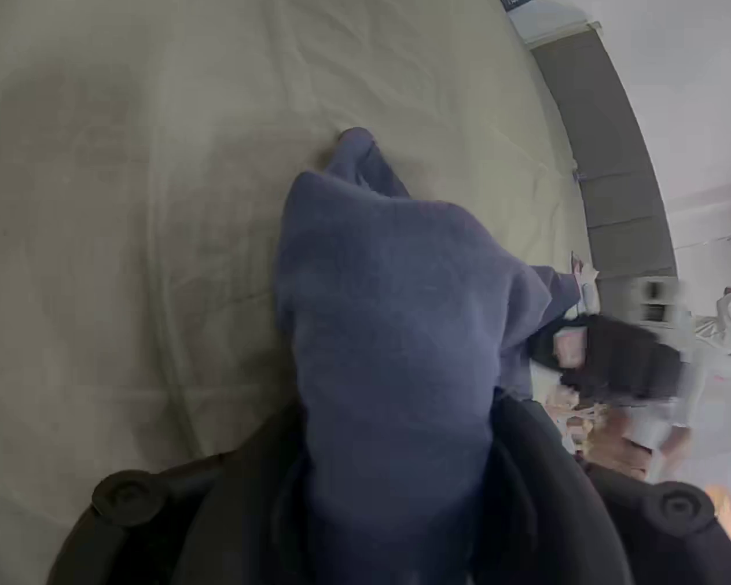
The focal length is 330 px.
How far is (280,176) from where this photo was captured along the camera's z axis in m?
0.10

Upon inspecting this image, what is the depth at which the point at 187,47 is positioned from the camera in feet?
0.24

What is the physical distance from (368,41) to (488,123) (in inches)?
7.69

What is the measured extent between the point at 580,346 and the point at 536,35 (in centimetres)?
142.8

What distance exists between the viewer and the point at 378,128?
0.15m

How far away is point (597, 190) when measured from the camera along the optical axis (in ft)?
2.67

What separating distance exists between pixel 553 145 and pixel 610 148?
35.9 cm

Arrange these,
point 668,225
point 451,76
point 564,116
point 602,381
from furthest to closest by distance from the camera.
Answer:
point 564,116 → point 668,225 → point 451,76 → point 602,381

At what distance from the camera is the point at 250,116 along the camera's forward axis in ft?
0.31

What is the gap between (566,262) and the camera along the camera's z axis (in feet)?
1.85

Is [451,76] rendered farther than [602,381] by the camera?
Yes

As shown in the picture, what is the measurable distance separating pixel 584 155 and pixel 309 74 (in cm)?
107.8

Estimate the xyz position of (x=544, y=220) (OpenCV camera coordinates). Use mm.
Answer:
(273, -105, 442)

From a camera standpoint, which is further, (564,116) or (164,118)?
(564,116)

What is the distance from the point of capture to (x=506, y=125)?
346mm

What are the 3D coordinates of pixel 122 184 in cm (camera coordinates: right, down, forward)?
(-6.2, -2.4, 6.6)

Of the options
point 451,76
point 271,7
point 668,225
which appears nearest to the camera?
point 271,7

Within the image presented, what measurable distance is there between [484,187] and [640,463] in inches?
10.16

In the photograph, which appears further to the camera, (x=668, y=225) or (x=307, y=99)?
(x=668, y=225)

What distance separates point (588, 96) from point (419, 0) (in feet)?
3.35

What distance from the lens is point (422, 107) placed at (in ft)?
0.59

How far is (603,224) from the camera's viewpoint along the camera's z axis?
0.81 meters

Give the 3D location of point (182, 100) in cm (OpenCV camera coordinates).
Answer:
(-5.6, -5.3, 7.6)
